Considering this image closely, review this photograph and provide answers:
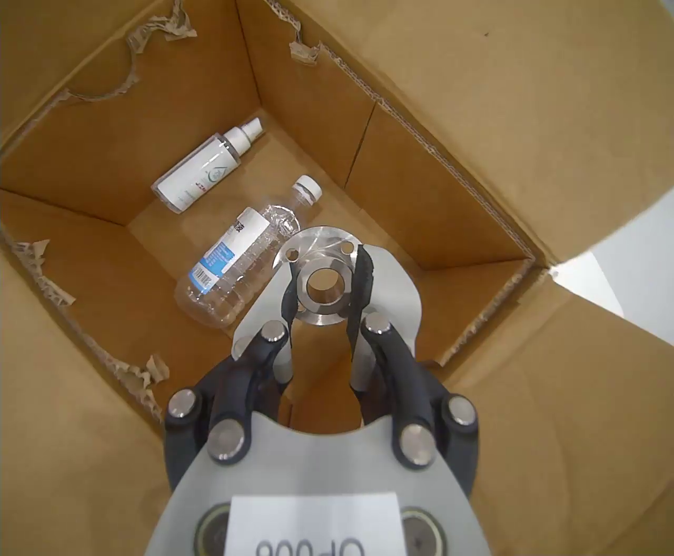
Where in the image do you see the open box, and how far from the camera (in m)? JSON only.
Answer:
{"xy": [421, 184], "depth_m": 0.178}

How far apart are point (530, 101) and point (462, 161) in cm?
4.3

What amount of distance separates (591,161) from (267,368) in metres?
0.186

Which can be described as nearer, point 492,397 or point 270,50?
point 492,397

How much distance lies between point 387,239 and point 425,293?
3.25 inches

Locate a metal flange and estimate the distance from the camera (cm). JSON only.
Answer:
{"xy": [315, 242], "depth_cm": 12.5}

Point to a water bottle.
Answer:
(237, 264)

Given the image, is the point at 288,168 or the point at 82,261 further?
the point at 288,168

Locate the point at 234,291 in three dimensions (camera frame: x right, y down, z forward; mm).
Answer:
(-98, 23, 259)

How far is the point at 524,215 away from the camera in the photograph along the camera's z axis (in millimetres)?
140

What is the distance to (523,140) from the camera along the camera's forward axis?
0.129m

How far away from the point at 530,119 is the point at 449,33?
6.2cm

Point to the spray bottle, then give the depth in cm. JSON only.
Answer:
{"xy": [200, 168], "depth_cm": 26.5}

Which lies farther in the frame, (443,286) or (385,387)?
(443,286)

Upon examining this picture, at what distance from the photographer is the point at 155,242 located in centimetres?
28.8

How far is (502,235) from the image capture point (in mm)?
155

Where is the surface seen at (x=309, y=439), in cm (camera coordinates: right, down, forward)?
(-0.5, 4.0, 5.8)

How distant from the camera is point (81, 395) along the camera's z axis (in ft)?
0.412

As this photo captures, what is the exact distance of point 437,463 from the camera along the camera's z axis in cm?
5.3

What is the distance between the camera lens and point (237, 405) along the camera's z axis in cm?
6.3

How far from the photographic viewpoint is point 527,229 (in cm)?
14.2
